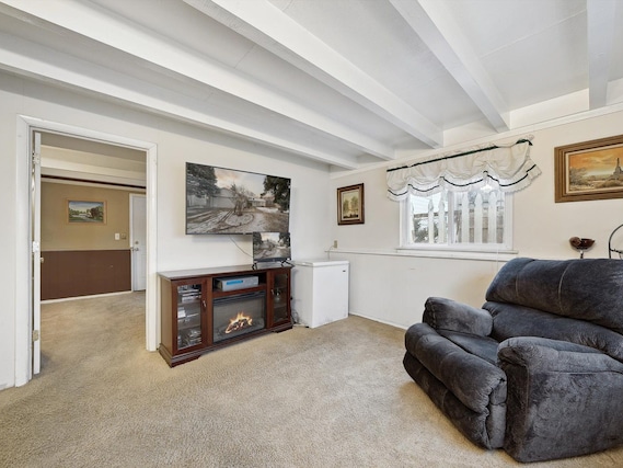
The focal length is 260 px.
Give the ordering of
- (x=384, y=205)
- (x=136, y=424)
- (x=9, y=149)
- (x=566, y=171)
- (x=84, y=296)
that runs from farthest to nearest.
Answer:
(x=84, y=296)
(x=384, y=205)
(x=566, y=171)
(x=9, y=149)
(x=136, y=424)

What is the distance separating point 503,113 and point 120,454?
3.83 m

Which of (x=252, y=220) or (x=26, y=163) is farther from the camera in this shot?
(x=252, y=220)

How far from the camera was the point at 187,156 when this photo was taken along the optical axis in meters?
2.83

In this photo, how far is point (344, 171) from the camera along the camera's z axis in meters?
4.19

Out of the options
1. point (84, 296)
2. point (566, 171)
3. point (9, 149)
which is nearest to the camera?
point (9, 149)

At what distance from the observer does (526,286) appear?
2.02m

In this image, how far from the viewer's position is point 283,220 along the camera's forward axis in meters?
3.38

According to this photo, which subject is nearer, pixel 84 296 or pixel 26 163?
pixel 26 163

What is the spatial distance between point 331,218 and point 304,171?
2.98ft

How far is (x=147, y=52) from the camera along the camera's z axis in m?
1.56

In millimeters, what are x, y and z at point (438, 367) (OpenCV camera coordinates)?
(789, 835, 1654)

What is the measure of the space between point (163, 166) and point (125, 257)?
130 inches

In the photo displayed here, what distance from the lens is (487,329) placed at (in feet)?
6.81

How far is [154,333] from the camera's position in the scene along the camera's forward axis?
2597 millimetres

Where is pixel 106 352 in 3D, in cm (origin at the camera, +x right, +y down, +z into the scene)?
(-201, 116, 250)

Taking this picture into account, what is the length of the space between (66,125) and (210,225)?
1.41 meters

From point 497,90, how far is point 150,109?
2949 mm

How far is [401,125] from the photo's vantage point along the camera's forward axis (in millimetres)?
2552

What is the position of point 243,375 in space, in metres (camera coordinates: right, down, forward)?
(-0.57, 1.17, 2.15)

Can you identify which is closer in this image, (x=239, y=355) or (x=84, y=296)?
(x=239, y=355)

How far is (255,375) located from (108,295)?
4.15 m

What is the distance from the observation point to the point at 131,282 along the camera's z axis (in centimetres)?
503
